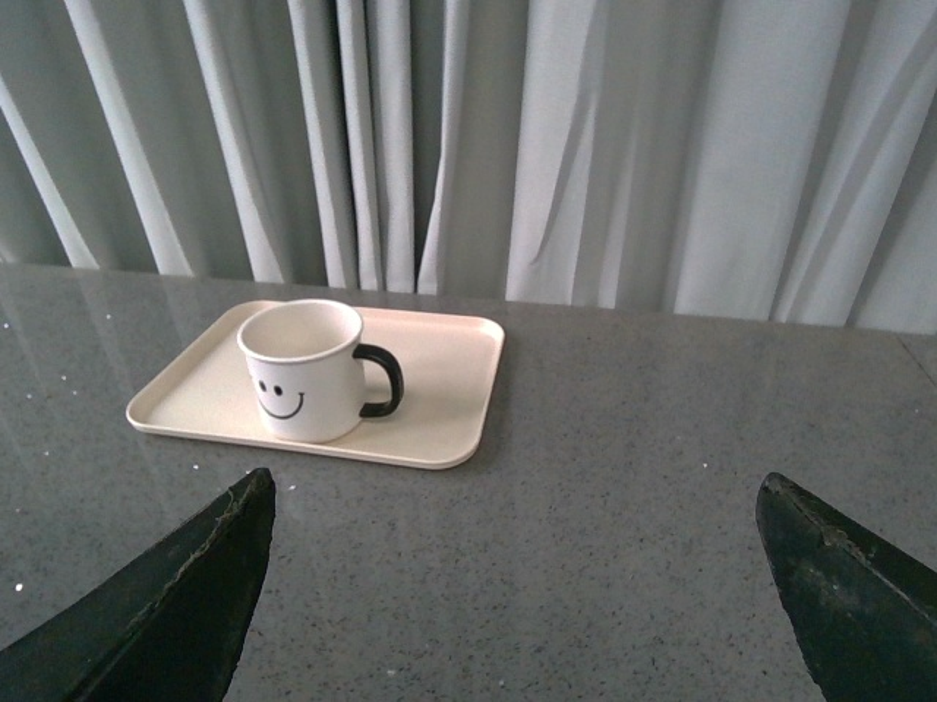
From the jaws, how far left or right is the mug?
Just about 13.3 cm to the left.
How far must you still advance to be level with the mug?
Something like 28.5 cm.
